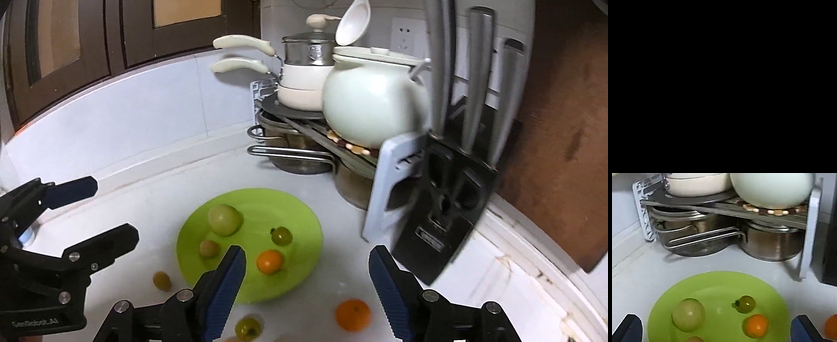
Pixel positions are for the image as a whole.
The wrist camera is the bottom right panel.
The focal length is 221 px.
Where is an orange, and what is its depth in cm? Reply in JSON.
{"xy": [755, 325], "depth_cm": 30.0}
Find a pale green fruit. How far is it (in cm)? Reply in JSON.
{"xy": [687, 315], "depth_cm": 30.9}
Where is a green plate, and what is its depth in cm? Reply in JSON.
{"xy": [769, 302], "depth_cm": 35.3}
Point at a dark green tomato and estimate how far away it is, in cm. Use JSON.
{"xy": [745, 304], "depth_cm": 34.1}
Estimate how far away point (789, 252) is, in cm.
45.5
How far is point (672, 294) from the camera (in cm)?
38.3
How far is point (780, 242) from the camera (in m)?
0.44
